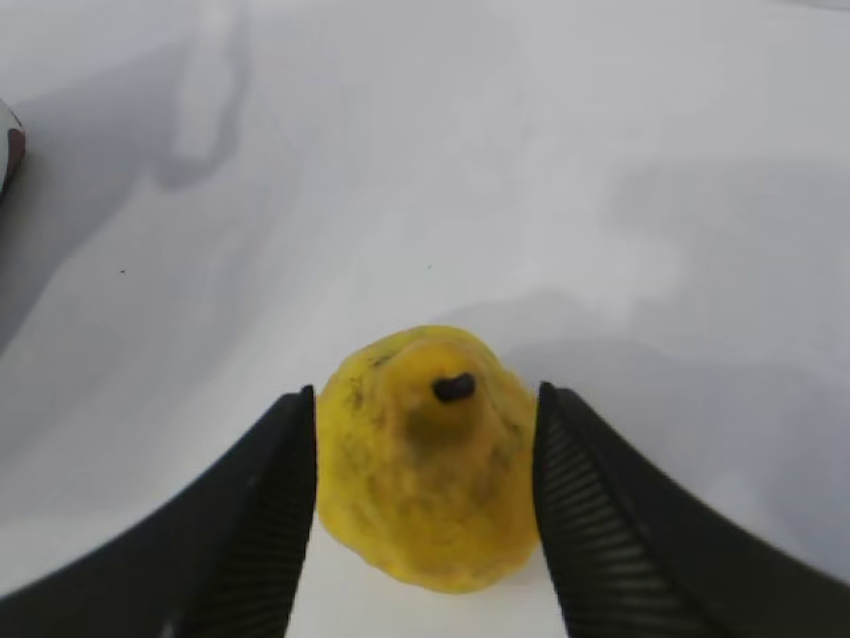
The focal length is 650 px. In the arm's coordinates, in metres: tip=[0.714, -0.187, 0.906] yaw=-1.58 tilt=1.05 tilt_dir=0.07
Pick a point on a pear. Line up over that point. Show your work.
Pear: pixel (428, 465)
Where the gripper would land: (441, 494)
Error right in the picture ≈ -0.002 m
Error up in the picture ≈ 0.005 m
Picture right, in the arm's axes = (cos(yaw), sin(yaw)) = (cos(-1.58), sin(-1.58)) = (-0.009, -1.000)
Picture up, in the arm's axes = (-sin(yaw), cos(yaw)) = (1.000, -0.009)
Move = error right × picture right + error up × picture up = -0.002 × (-0.009, -1.000) + 0.005 × (1.000, -0.009) = (0.005, 0.002) m
Goal = tip + move = (0.714, -0.187) + (0.005, 0.002) = (0.719, -0.185) m
Distance to move = √(0.005² + 0.002²) = 0.005 m
Lined up before moving (within 0.02 m)? 0.005 < 0.02, so yes
